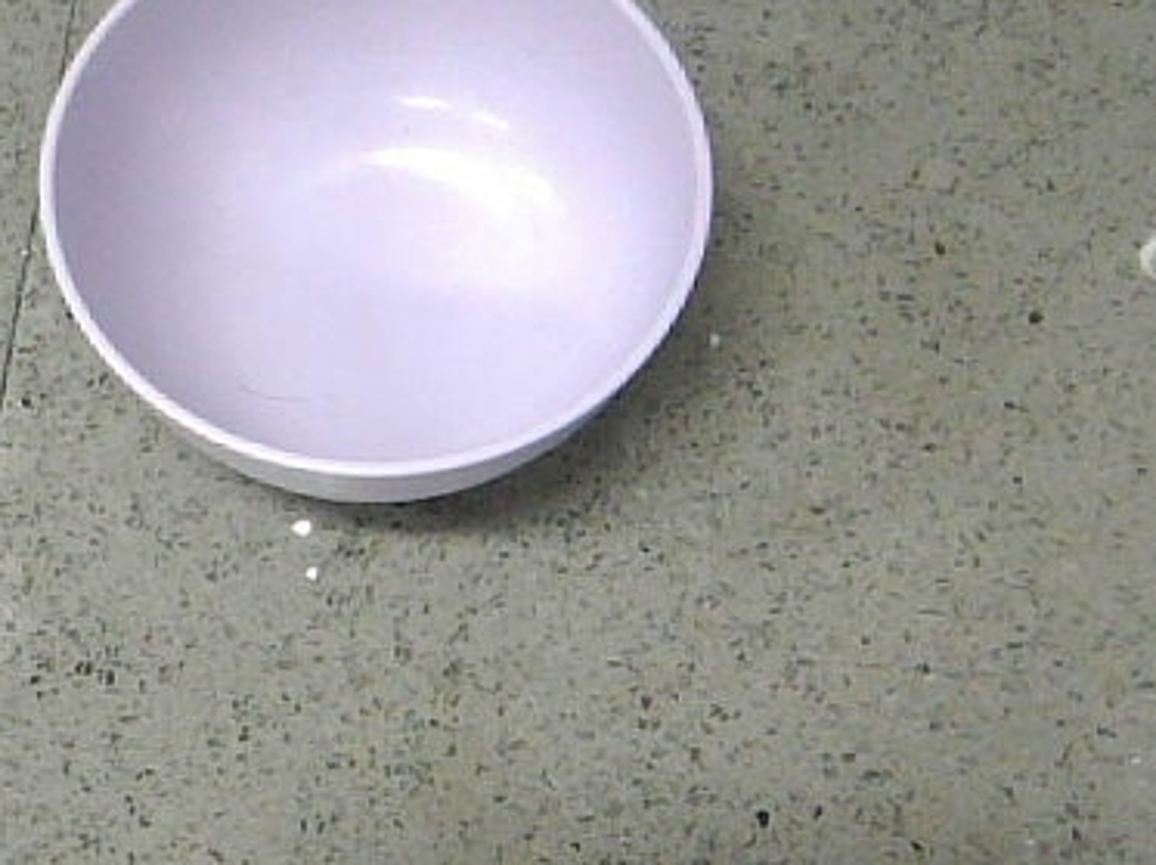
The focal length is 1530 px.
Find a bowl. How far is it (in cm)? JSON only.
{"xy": [376, 172], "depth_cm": 35.8}
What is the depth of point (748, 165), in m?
0.376
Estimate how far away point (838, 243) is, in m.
0.369
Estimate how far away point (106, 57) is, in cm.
32.1
